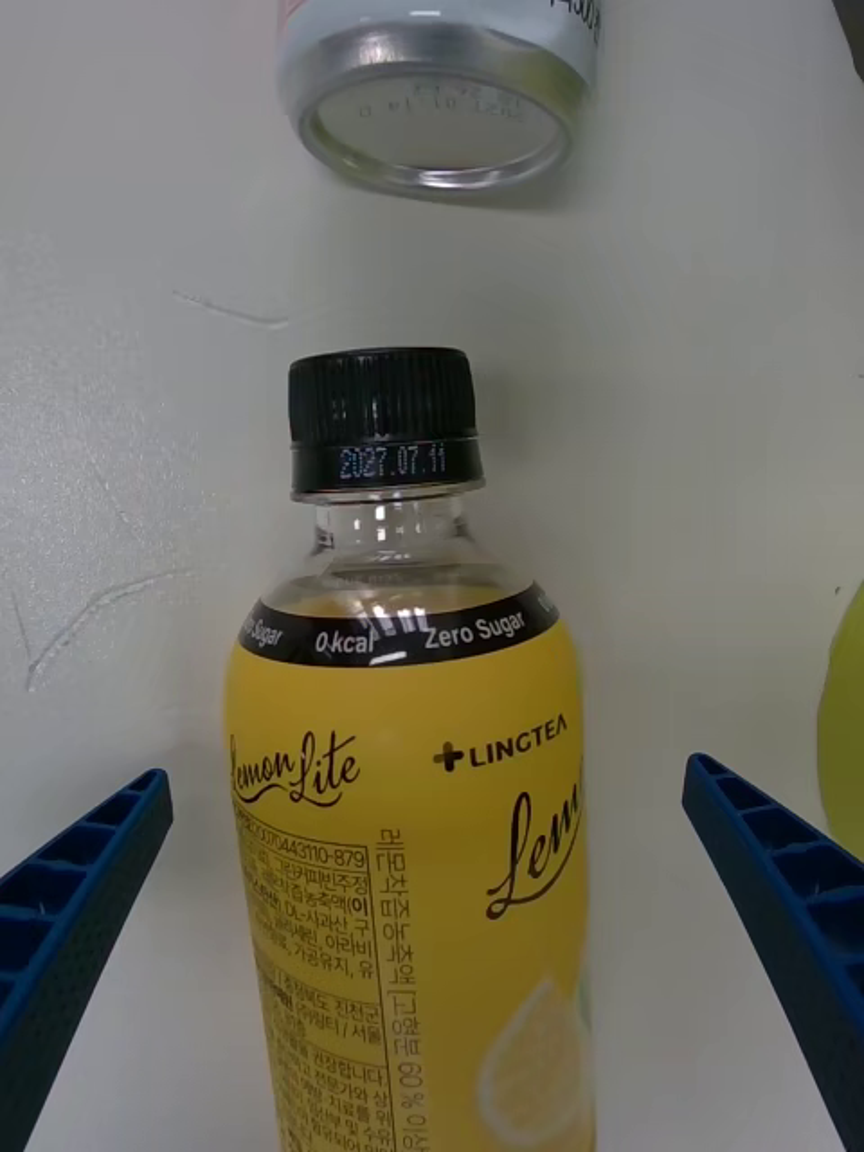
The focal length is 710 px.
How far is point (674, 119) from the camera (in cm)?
15.4
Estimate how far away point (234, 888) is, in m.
0.16
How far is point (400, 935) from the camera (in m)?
0.10
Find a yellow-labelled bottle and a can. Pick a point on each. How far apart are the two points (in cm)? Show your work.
Yellow-labelled bottle: pixel (411, 846), depth ≈ 9.8 cm
Can: pixel (438, 99), depth ≈ 10.5 cm
Gap in the image plane ≈ 11.0 cm
Depth gap = 10.5 - 9.8 = 0.7 cm
Distance = √(gap in the image plane² + depth gap²) = √(11.0² + 0.7²) = 11.0 cm
